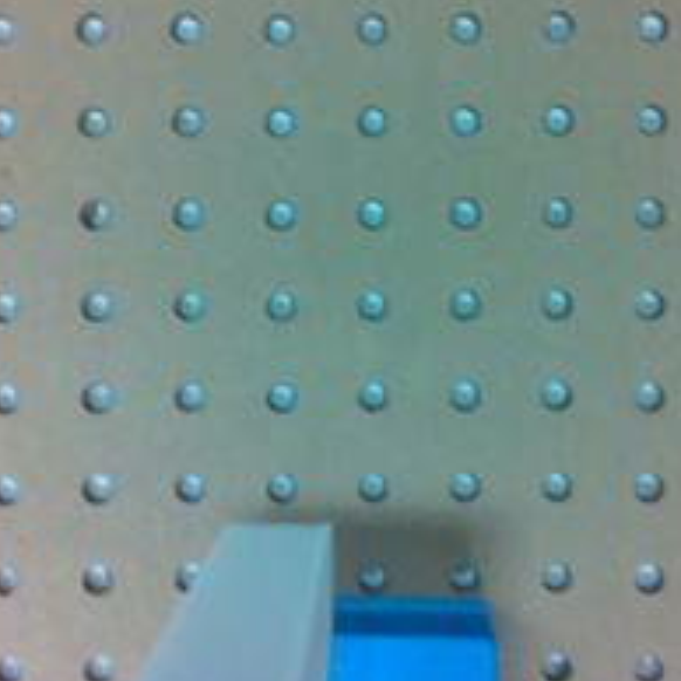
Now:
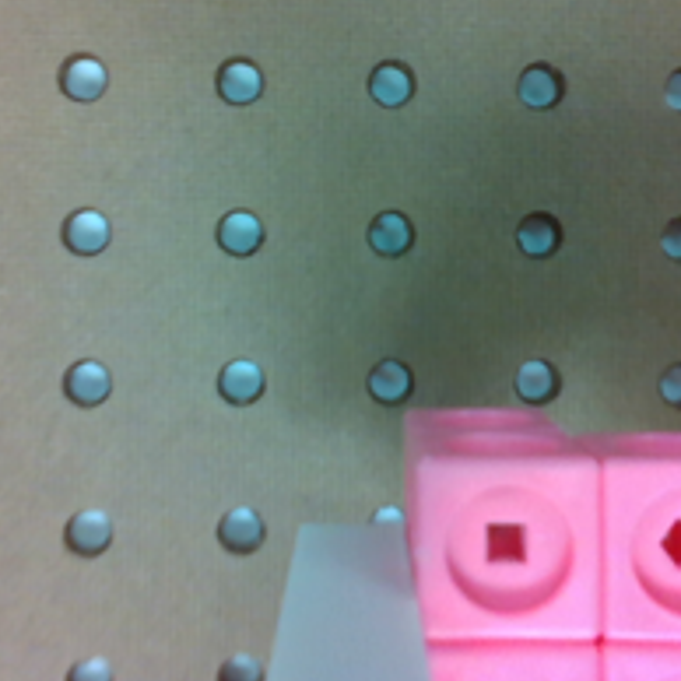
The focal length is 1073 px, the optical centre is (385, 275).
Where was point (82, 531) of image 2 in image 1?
out of view
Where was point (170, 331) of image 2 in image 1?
out of view
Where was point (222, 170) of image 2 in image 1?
out of view
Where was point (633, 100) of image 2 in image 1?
out of view
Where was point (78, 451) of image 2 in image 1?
out of view
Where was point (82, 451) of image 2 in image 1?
out of view
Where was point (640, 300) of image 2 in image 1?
out of view
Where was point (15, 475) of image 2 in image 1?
out of view
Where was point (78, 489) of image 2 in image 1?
out of view
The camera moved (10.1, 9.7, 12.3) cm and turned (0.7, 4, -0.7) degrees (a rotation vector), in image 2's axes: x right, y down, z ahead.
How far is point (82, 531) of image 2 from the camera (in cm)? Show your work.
In image 1: out of view, so can't triangulate
Depth ≈ 18.2 cm
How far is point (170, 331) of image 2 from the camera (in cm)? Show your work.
In image 1: out of view, so can't triangulate
Depth ≈ 18.1 cm
